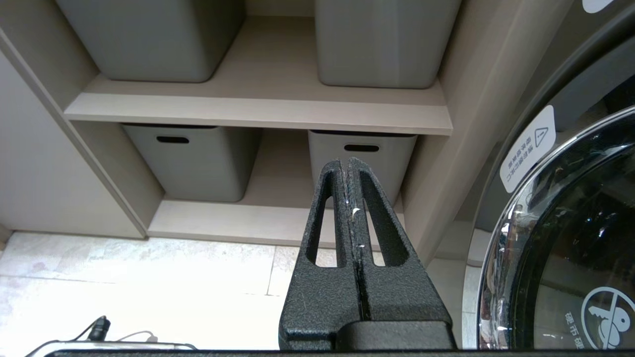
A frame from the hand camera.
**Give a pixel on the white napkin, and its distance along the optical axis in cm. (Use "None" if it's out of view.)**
None

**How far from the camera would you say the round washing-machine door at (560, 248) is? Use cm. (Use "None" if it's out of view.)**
31.9 centimetres

